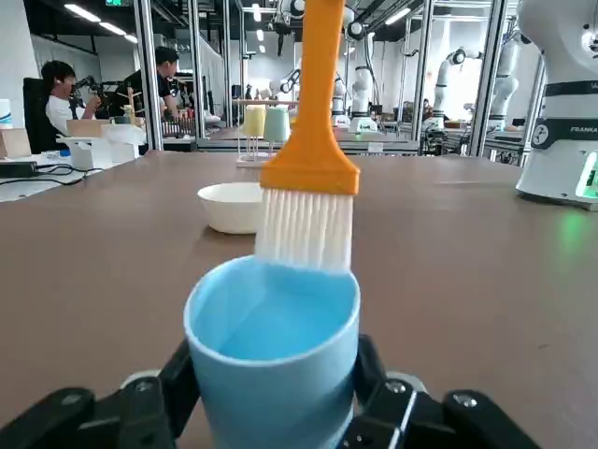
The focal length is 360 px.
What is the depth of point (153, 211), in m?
0.563
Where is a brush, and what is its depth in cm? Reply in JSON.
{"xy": [310, 181], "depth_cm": 14.2}
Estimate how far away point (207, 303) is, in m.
0.144
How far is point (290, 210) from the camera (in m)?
0.146
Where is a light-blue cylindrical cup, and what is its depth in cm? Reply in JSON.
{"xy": [273, 329], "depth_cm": 16.8}
